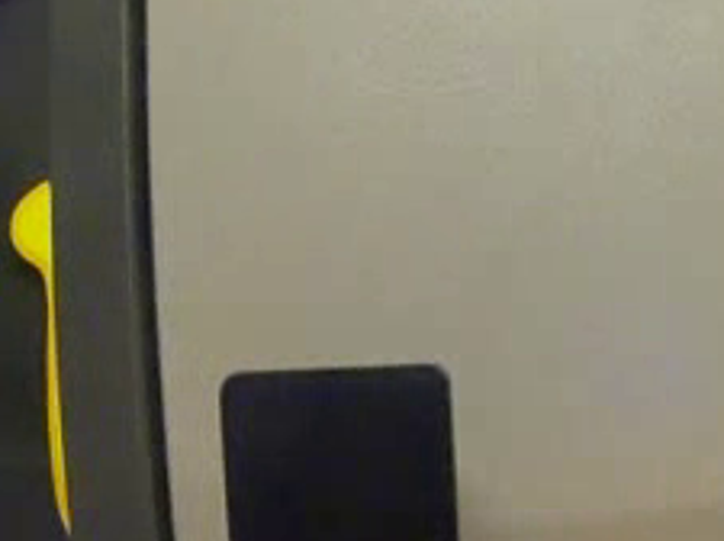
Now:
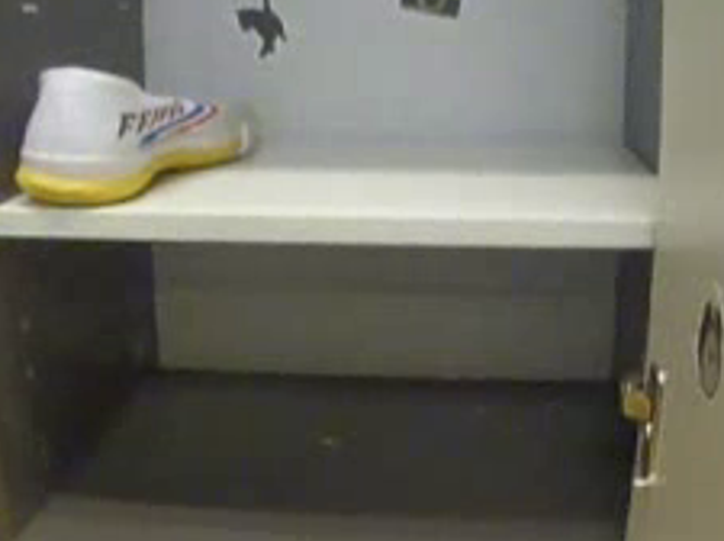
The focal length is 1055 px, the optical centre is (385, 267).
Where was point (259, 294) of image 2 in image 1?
out of view
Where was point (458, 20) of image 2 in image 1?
out of view
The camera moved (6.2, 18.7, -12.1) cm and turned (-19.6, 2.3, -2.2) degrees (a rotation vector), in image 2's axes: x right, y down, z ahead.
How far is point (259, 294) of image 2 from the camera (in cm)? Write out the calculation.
In image 1: out of view, so can't triangulate
Estimated depth ≈ 74.9 cm
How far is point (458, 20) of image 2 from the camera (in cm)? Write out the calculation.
In image 1: out of view, so can't triangulate
Estimated depth ≈ 69.8 cm
